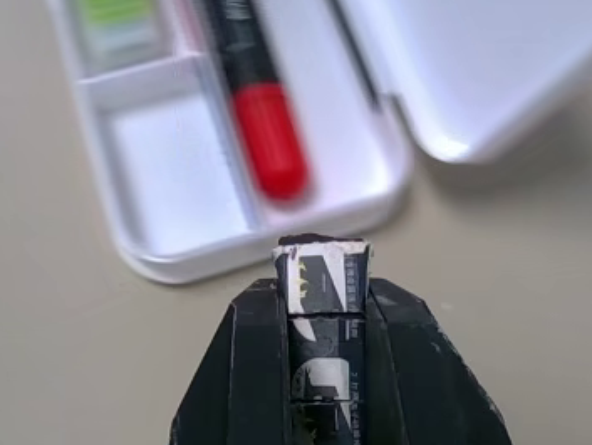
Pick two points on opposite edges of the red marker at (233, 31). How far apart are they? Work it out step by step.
Real size ≈ 1.4 cm
Edge pixels: (213, 38), (258, 24)
Apparent size = √((258 - 213)² + (38 - 24)²) = 47 px
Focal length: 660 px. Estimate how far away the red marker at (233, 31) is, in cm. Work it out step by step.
Depth = focal length × real size / apparent size = 660 × 1.4 / 47 = 19.7 cm
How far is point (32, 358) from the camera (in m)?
0.180
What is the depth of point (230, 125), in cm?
19.8
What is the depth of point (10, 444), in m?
0.173
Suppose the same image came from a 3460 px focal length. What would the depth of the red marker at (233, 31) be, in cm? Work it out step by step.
Depth = focal length × real size / apparent size = 3460 × 1.4 / 47 = 103.1 cm
